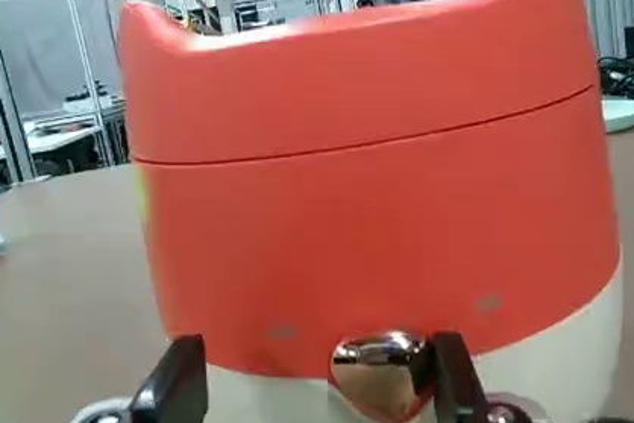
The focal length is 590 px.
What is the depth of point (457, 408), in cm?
11.2
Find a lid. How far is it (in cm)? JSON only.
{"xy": [369, 72], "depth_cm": 14.3}
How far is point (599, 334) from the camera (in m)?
0.178
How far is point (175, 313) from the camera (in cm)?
18.0
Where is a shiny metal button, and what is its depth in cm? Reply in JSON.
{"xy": [381, 370], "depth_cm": 15.1}
